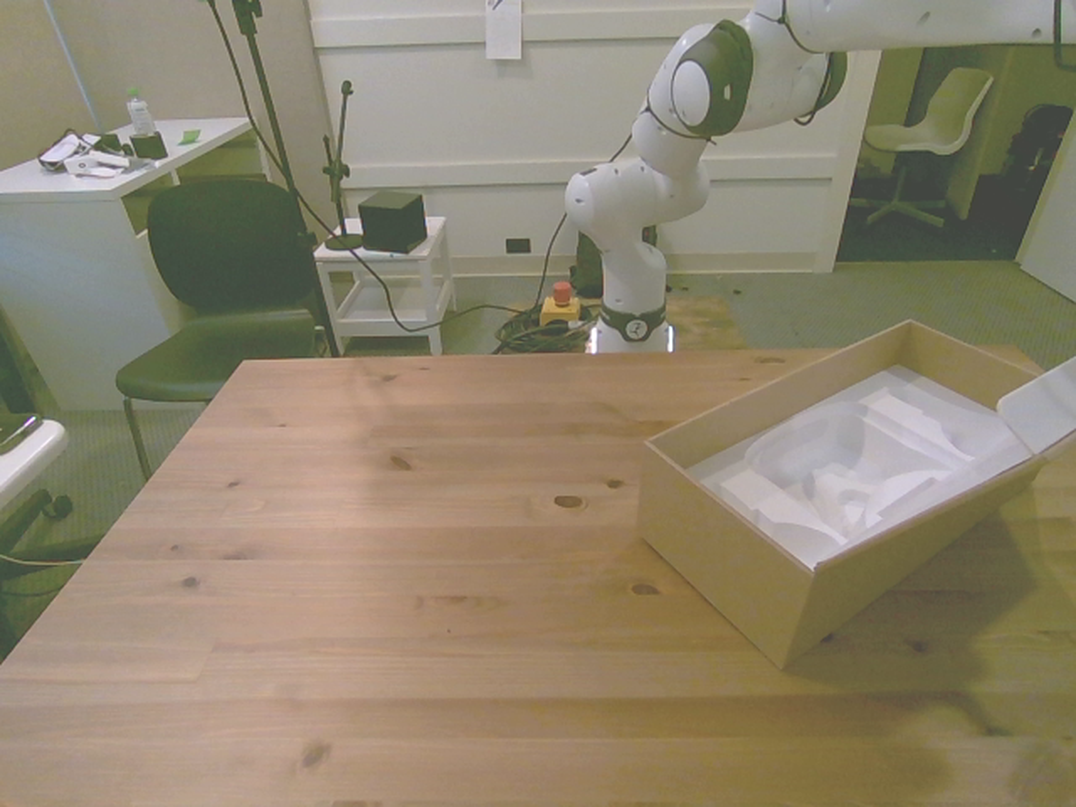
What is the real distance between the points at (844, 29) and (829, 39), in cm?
2.9
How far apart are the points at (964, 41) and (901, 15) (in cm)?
6.9
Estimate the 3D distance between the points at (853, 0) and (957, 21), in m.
0.092
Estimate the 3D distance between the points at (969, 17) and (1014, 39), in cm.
4.5
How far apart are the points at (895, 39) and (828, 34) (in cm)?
6.3
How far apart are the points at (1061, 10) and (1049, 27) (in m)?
0.013
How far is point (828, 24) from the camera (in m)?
0.638
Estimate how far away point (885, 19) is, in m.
0.596
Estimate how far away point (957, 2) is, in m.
0.581
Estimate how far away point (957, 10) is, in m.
0.585
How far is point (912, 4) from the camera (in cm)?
58.3
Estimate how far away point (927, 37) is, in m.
0.607
